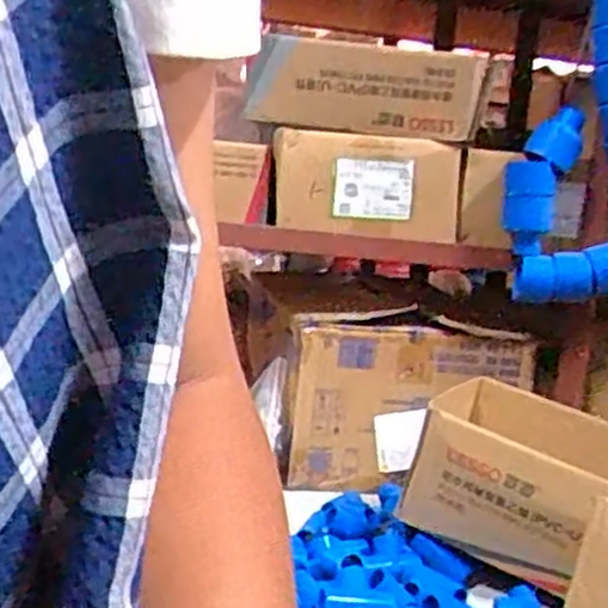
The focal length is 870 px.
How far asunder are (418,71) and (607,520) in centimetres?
63.8

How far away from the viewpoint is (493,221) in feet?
3.558

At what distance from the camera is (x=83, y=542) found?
0.636 feet

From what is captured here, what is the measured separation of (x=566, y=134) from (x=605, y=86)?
0.368 feet

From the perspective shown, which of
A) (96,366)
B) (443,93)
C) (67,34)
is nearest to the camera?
(67,34)

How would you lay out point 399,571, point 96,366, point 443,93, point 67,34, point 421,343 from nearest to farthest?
point 67,34
point 96,366
point 399,571
point 443,93
point 421,343

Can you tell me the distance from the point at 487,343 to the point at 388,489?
0.758 feet

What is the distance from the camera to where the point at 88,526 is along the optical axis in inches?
7.66

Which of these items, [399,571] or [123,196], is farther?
[399,571]

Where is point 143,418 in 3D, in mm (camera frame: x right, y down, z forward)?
(-36, 26, 195)

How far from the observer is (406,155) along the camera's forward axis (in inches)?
41.10

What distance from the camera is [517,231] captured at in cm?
106.9

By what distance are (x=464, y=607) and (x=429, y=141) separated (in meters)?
0.540

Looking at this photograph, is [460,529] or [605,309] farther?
[605,309]

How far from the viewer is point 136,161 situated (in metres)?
0.189

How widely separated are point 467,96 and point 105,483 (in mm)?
923

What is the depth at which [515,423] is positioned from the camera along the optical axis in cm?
103.1

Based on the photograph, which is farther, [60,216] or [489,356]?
[489,356]

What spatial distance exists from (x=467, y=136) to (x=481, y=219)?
0.363 ft

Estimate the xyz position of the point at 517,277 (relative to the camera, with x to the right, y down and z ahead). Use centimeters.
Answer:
(25.3, -3.1, 102.5)

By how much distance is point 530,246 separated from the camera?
105.3cm

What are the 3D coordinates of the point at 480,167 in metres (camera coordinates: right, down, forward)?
(0.227, -0.175, 1.118)

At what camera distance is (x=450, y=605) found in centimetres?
77.6
